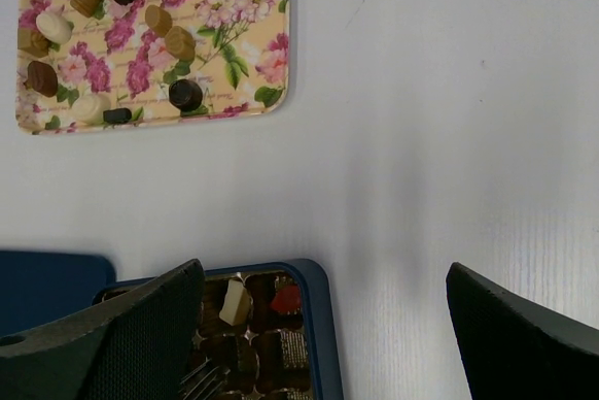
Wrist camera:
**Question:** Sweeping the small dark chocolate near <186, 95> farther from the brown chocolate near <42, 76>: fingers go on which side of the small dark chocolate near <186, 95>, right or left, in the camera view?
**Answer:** left

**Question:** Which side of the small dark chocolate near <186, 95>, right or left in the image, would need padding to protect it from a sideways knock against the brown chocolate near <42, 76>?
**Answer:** left

